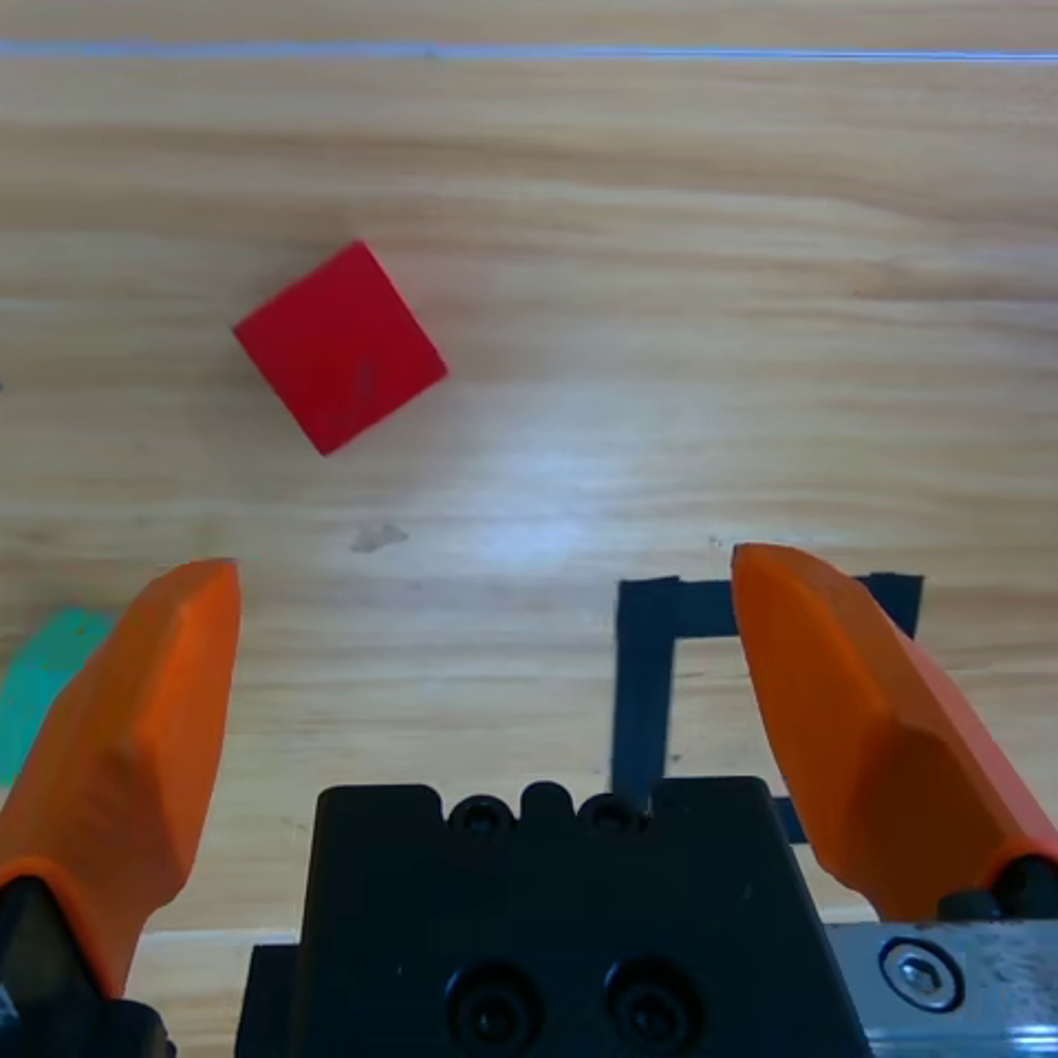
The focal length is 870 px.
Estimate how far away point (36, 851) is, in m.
0.08
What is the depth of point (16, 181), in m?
0.24
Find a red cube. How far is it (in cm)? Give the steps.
Position in the image: (340, 347)
Opposite edges: (295, 282), (386, 415)
Apparent span = √((386 − 295)² + (415 − 282)²) = 161 px
Physical span ≈ 4.0 cm
Depth = focal length × physical span ÷ apparent span = 870 × 4.0 ÷ 161 = 21.6 cm
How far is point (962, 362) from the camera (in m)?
0.27
